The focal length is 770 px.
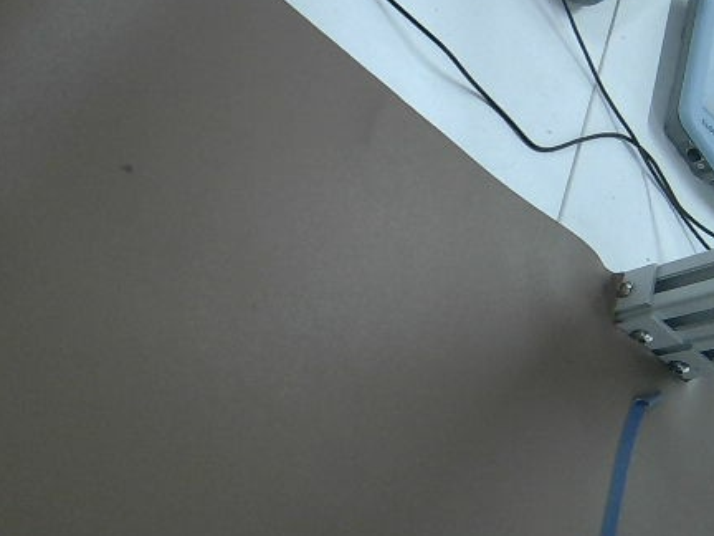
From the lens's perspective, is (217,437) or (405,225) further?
(405,225)

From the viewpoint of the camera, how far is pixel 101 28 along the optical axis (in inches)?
11.46

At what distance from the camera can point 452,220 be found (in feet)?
1.21

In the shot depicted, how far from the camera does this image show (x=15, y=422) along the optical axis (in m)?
0.24

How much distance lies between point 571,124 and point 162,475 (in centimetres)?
47.0

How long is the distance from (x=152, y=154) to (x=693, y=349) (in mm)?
289

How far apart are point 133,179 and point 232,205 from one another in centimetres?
4.0

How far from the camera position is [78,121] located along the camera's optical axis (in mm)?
277

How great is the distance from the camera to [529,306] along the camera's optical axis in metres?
0.38

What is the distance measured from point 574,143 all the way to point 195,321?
0.43 meters

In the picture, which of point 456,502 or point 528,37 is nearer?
point 456,502

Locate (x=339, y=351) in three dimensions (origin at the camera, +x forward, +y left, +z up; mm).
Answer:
(314, 7, -34)

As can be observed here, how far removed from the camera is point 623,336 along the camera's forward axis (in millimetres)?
416

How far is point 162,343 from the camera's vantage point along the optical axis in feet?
0.90

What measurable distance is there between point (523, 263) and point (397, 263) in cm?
7.9

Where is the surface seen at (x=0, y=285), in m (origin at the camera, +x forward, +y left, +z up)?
(0.248, 0.116, -0.006)

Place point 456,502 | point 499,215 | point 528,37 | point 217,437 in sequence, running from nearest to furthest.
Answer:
point 217,437 → point 456,502 → point 499,215 → point 528,37

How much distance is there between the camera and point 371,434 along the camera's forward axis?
0.31 m

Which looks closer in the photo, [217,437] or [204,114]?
[217,437]

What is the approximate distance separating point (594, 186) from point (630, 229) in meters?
0.05

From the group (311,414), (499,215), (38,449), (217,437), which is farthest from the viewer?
(499,215)

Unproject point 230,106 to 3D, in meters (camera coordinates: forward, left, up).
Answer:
(0.315, 0.052, 0.067)

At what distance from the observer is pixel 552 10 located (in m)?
0.65
